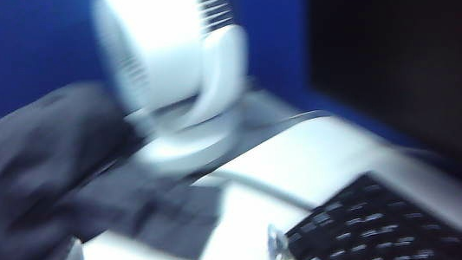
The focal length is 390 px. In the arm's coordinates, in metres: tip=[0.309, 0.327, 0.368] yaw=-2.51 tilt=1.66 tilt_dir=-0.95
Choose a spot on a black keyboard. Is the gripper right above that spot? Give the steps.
Black keyboard: pixel (366, 243)
Going straight down, the gripper lands: below the image
Gap right in the image ≈ 0.126 m
Gap up in the image ≈ 0.215 m
Image right, in the arm's axes = (cos(yaw), sin(yaw)) = (cos(-2.51), sin(-2.51)) = (-0.807, -0.590)
Image up, in the arm's axes = (-sin(yaw), cos(yaw)) = (0.590, -0.807)
Move = gap right * image right + gap up * image up = 0.126 * (-0.807, -0.590) + 0.215 * (0.590, -0.807) = (0.025, -0.248) m
Target = tip + move = (0.309, 0.327) + (0.025, -0.248) = (0.334, 0.079) m
Distance to move = sqrt(0.025^2 + (-0.248)^2) = 0.249 m
Lined up (within 0.02 m)? 0.249 >= 0.02, so no
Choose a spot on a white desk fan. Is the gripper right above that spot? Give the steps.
White desk fan: pixel (172, 41)
Going straight down, the gripper lands: below the image
Gap right in the image ≈ -0.063 m
Gap up in the image ≈ 0.425 m
Image right, in the arm's axes = (cos(yaw), sin(yaw)) = (cos(-2.51), sin(-2.51)) = (-0.807, -0.590)
Image up, in the arm's axes = (-sin(yaw), cos(yaw)) = (0.590, -0.807)
Move = gap right * image right + gap up * image up = -0.063 * (-0.807, -0.590) + 0.425 * (0.590, -0.807) = (0.302, -0.306) m
Target = tip + move = (0.309, 0.327) + (0.302, -0.306) = (0.611, 0.021) m
Distance to move = sqrt(0.302^2 + (-0.306)^2) = 0.430 m
Lined up (within 0.02 m)? 0.430 >= 0.02, so no
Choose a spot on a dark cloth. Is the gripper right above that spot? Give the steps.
Dark cloth: pixel (41, 177)
Going straight down, the gripper lands: below the image
Gap right in the image ≈ -0.226 m
Gap up in the image ≈ 0.302 m
Image right, in the arm's axes = (cos(yaw), sin(yaw)) = (cos(-2.51), sin(-2.51)) = (-0.807, -0.590)
Image up, in the arm's axes = (-sin(yaw), cos(yaw)) = (0.590, -0.807)
Move = gap right * image right + gap up * image up = -0.226 * (-0.807, -0.590) + 0.302 * (0.590, -0.807) = (0.361, -0.110) m
Target = tip + move = (0.309, 0.327) + (0.361, -0.110) = (0.670, 0.217) m
Distance to move = sqrt(0.361^2 + (-0.110)^2) = 0.377 m
Lined up (within 0.02 m)? 0.377 >= 0.02, so no
